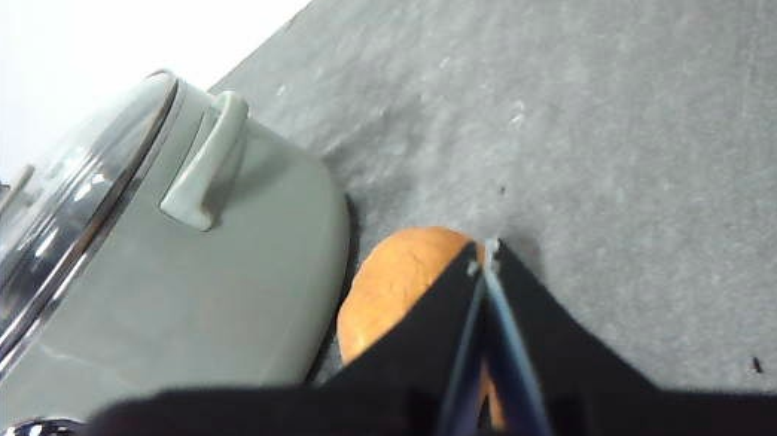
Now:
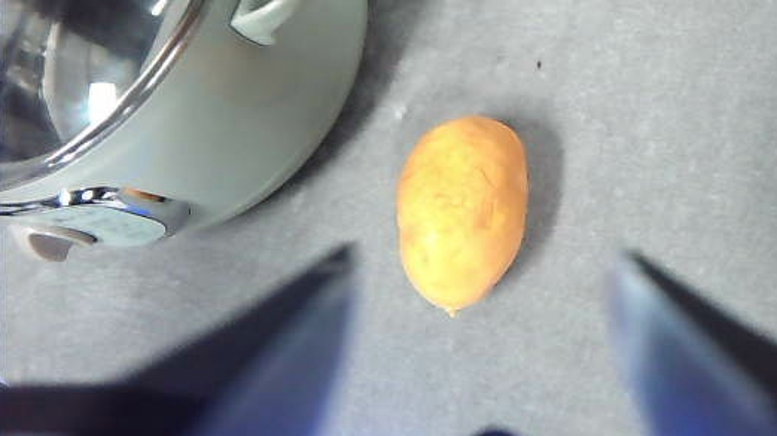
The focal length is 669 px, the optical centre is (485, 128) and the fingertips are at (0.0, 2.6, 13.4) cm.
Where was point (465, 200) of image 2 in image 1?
[393, 286]
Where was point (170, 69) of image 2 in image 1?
[82, 271]
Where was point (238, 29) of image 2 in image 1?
[166, 210]
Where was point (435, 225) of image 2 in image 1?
[362, 326]
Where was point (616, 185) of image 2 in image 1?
[597, 247]
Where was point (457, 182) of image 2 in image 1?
[385, 274]
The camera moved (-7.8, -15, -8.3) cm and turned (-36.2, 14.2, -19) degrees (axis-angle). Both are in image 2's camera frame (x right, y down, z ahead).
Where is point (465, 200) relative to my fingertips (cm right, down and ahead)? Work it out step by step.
Match in image 1: (393, 286)
Lens distortion: small
Corrected for the turn = (393, 286) rotated by (36.2, -14.2, 19) degrees = (221, -233)
Shift in y = -233 - 200 = -433 px
Pixels from centre = -233 - 128 = -361 px
Depth = (focal length × move down - pixels from centre × move ahead) / shift = (669 × (-15) - (-361) × (-8.3)) / (-433) = (-10035 - 2996.3) / (-433) = -13031.3 / (-433) = 30.1 cm
Right of the camera = (x - centre x) × depth / focal length = (465 - 485) × 30.1 / 669 = -0.9 cm
Down from the camera = (y - centre y) × depth / focal length = (200 - 128) × 30.1 / 669 = 3.2 cm
From the fingertips = (right, down, depth) - fingertips = (-0.9, 3.2, 30.1) - (0.0, 2.6, 13.4) = (-0.9, 0.6, 16.7) cm
Between the fingers? no
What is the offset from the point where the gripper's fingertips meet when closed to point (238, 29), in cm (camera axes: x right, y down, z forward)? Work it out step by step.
Match in image 1: (166, 210)
Lens distortion: small
Corrected for the turn = (166, 210) rotated by (36.2, -14.2, 19) degrees = (-105, -480)
Shift in y = -480 - 29 = -509 px
Pixels from centre = -480 - 128 = -608 px
Depth = (focal length × move down - pixels from centre × move ahead) / shift = (669 × (-15) - (-608) × (-8.3)) / (-509) = (-10035 - 5046.4) / (-509) = -15081.4 / (-509) = 29.6 cm
Right of the camera = (x - centre x) × depth / focal length = (238 - 485) × 29.6 / 669 = -10.9 cm
Down from the camera = (y - centre y) × depth / focal length = (29 - 128) × 29.6 / 669 = -4.4 cm
From the fingertips = (right, down, depth) - fingertips = (-10.9, -4.4, 29.6) - (0.0, 2.6, 13.4) = (-10.9, -7.0, 16.2) cm
Between the fingers? no
